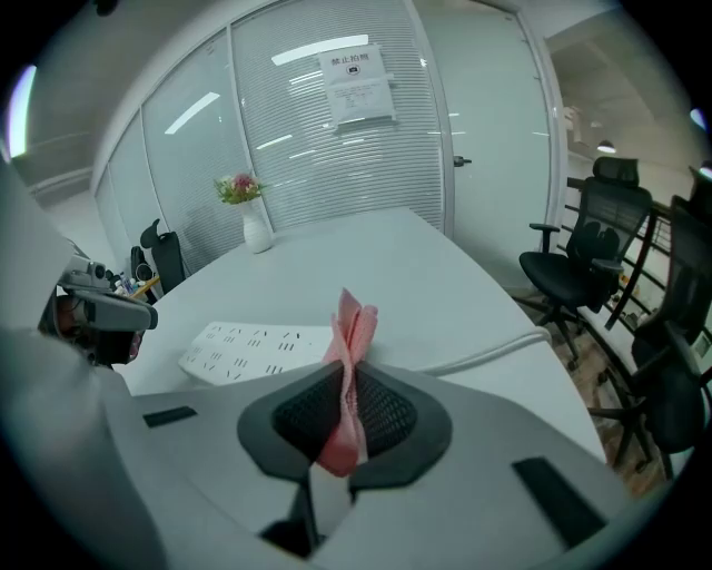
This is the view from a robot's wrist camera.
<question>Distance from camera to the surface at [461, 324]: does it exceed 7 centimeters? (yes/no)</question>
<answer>yes</answer>
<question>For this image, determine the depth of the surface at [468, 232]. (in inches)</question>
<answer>42.5 inches</answer>
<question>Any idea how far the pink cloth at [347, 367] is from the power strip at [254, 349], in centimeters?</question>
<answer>11.4 centimeters</answer>
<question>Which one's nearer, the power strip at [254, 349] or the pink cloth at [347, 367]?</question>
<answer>the pink cloth</answer>
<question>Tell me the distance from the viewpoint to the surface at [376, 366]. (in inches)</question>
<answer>3.8 inches</answer>
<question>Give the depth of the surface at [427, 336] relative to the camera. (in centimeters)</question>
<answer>16.4 centimeters</answer>
